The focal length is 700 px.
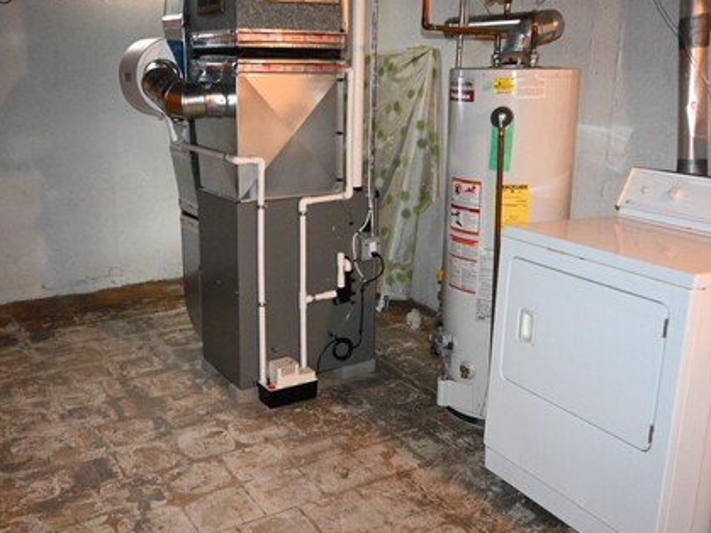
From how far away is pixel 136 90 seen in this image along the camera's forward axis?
3.75m

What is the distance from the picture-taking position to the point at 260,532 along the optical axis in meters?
2.39

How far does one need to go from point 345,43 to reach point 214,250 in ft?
3.78

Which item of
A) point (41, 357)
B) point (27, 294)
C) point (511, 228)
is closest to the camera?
point (511, 228)

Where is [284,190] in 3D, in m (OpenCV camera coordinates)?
(-0.33, -0.35, 3.20)

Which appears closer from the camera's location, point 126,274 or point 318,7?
point 318,7

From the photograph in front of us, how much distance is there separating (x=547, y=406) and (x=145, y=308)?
2985 mm

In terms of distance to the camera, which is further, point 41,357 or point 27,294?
point 27,294

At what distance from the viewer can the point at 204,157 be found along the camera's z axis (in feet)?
10.8

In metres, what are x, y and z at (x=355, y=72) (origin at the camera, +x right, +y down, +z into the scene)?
(0.00, -0.91, 3.24)

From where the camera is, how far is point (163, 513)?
8.14 ft

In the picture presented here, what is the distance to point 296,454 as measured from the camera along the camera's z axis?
2876 mm

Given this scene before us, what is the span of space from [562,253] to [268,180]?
4.57 feet

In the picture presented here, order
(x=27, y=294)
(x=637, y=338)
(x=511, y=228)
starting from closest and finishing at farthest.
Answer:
(x=637, y=338) < (x=511, y=228) < (x=27, y=294)

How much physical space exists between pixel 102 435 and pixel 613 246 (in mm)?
2195

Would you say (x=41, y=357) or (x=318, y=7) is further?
(x=41, y=357)

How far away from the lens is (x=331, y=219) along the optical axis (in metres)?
3.34

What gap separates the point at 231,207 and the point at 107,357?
1333 millimetres

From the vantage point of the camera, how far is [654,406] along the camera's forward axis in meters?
2.05

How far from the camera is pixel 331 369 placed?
3.53 metres

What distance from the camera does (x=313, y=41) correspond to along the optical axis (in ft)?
10.3

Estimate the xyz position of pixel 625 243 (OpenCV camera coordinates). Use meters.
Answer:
(0.86, -0.07, 2.28)

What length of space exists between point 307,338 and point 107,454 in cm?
105
